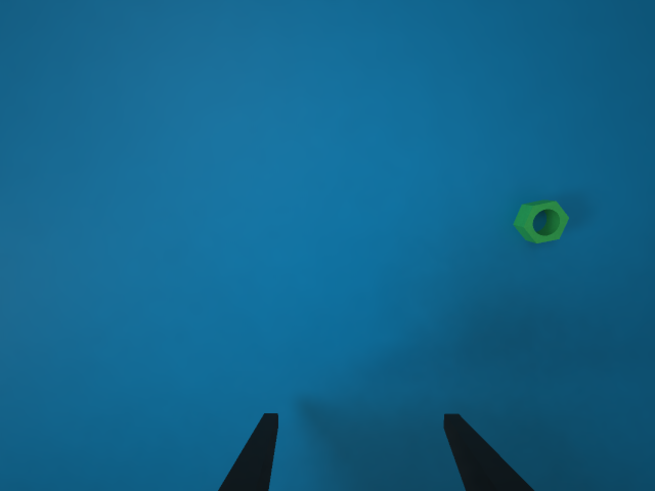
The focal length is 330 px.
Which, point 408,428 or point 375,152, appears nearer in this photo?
point 375,152

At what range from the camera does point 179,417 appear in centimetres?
13.2

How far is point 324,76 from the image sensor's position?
10.7cm

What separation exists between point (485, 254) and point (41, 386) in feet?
0.581

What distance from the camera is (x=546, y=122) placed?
4.29 inches

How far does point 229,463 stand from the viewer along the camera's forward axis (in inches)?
5.36

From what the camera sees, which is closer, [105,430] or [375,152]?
[375,152]

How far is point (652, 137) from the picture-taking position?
11.0 centimetres

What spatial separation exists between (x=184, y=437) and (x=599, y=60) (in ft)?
0.657

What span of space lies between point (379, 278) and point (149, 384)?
0.098m

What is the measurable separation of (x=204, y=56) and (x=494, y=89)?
9.4 centimetres

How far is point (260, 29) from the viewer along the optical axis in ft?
0.343

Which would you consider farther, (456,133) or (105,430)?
(105,430)

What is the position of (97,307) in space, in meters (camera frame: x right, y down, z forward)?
(-0.086, 0.023, 0.123)

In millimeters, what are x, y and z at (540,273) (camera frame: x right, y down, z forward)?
(77, 10, 119)

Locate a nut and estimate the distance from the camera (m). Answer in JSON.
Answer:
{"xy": [551, 225], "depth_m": 0.112}

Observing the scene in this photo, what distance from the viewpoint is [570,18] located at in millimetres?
103

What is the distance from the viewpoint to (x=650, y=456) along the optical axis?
5.25 inches
